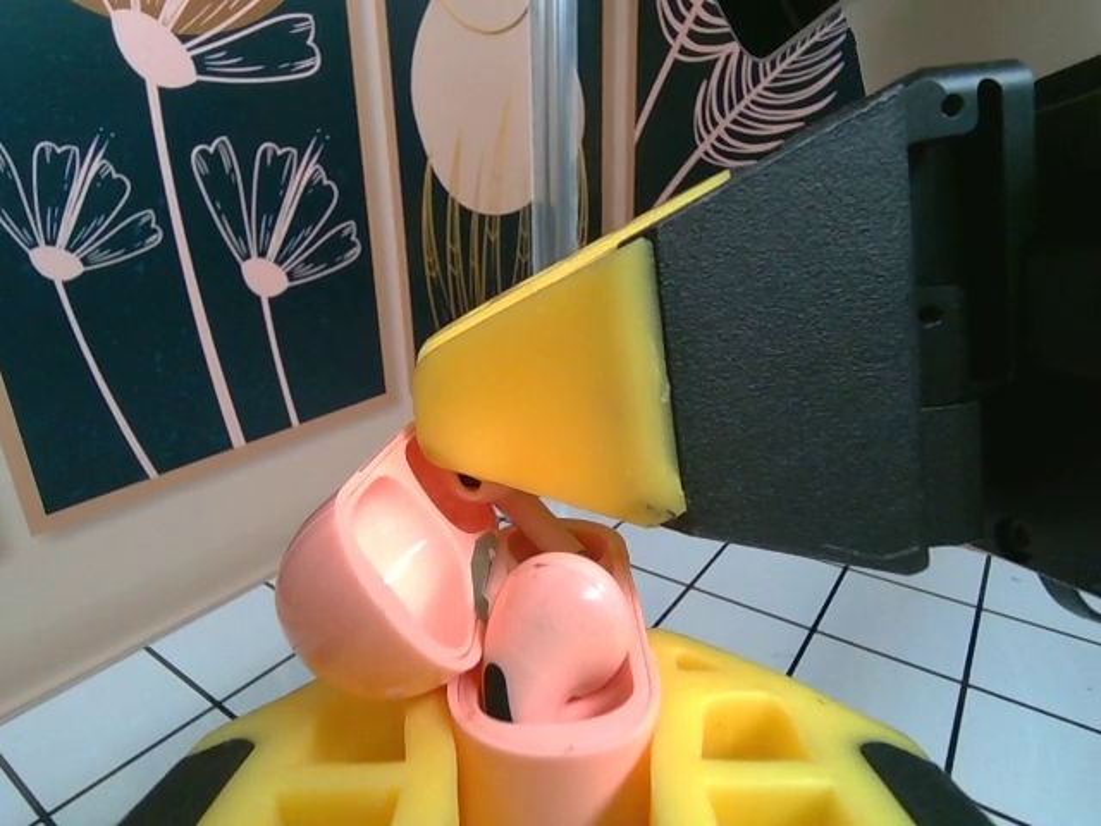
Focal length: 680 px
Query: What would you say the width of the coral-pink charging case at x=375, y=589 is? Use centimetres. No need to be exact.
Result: Best guess: 2 centimetres.
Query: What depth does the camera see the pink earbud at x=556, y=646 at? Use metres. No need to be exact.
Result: 0.07 metres.
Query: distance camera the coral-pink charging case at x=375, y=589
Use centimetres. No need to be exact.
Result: Close to 6 centimetres.
